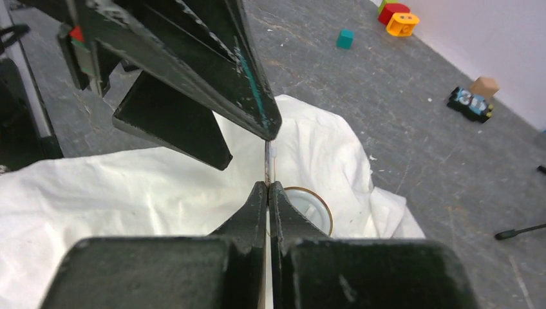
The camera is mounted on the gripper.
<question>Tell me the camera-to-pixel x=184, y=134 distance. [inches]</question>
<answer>7.2 inches</answer>
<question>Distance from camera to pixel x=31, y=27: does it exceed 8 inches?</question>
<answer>yep</answer>
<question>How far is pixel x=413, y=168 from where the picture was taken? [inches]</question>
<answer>15.9 inches</answer>
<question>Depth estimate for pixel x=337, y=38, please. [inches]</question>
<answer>22.0 inches</answer>
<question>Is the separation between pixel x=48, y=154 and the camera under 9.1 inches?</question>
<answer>nope</answer>
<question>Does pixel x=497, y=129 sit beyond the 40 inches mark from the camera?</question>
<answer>nope</answer>
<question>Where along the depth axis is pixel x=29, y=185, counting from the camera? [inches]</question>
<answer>10.3 inches</answer>
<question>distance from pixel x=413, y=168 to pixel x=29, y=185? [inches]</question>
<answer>18.1 inches</answer>
